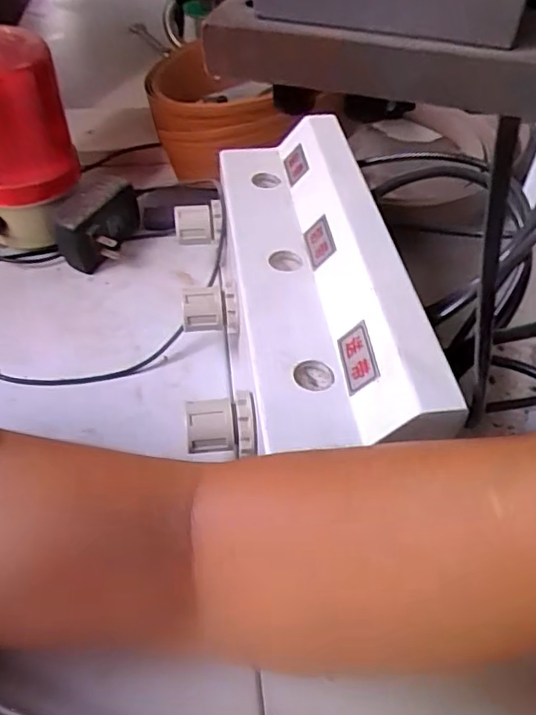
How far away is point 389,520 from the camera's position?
0.208 metres

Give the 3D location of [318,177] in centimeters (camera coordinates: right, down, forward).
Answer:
(3.6, -12.8, 42.5)

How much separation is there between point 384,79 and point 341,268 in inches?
8.82

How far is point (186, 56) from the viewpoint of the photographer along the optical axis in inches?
24.42

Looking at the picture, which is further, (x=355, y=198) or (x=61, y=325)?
(x=61, y=325)

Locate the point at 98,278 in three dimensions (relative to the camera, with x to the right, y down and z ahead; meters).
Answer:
(-0.142, -0.066, 0.492)

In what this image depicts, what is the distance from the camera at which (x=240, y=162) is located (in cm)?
47.3

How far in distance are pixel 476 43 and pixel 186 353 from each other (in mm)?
326

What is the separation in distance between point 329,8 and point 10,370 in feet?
1.145

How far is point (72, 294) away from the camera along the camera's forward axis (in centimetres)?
48.5

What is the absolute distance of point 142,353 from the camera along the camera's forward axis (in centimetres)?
43.3

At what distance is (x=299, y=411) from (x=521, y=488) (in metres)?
0.127

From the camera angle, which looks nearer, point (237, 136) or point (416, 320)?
point (416, 320)

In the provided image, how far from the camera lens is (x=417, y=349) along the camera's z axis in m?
0.288

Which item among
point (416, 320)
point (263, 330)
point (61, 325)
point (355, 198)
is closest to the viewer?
point (416, 320)

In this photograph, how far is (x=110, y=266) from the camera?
500 millimetres

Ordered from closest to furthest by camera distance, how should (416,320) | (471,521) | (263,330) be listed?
1. (471,521)
2. (416,320)
3. (263,330)

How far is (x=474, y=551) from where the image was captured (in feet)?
0.639

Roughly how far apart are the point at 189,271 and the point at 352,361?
224mm

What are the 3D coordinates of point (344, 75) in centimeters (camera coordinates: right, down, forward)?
(1.7, -6.5, 13.9)

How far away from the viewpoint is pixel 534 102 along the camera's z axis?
0.434 feet

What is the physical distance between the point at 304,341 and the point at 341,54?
0.659 ft

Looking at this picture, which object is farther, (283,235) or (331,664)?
(283,235)
